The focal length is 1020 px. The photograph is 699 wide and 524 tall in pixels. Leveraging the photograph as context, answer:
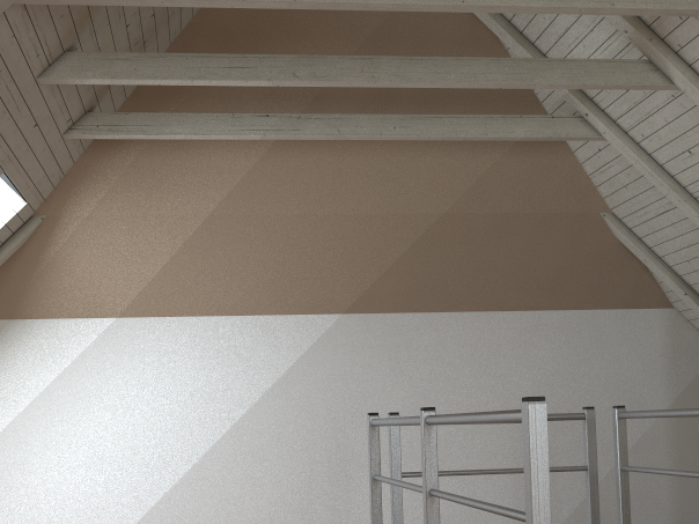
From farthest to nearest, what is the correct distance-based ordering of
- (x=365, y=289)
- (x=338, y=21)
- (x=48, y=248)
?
(x=365, y=289), (x=48, y=248), (x=338, y=21)

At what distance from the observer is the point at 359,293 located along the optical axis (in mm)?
4592

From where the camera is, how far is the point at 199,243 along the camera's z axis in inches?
172

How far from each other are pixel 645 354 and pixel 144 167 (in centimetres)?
245

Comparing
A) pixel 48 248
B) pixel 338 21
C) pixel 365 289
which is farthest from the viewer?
pixel 365 289

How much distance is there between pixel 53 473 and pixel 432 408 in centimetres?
251

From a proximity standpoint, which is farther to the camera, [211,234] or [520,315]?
[520,315]

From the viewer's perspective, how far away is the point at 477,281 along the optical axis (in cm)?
465

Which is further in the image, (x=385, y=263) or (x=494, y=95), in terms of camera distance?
(x=385, y=263)

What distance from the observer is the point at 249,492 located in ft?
14.6

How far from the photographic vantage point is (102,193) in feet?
13.8

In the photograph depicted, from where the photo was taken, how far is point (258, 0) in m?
2.67

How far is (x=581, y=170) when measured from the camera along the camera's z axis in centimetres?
446

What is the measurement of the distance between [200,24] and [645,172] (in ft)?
5.90

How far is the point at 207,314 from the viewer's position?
4.53 m

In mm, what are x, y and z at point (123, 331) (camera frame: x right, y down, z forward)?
(-1002, 308, 4473)

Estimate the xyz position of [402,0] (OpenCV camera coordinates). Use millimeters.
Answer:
(135, -672, 2729)

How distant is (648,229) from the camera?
4457 millimetres

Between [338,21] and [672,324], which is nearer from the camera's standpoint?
[338,21]

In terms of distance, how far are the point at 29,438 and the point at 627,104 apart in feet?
9.19

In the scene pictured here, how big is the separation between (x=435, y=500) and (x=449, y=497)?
7.9 inches

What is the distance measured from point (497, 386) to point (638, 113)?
144 cm

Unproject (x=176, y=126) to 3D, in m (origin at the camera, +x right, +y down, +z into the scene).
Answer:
(-0.64, -0.50, 3.82)
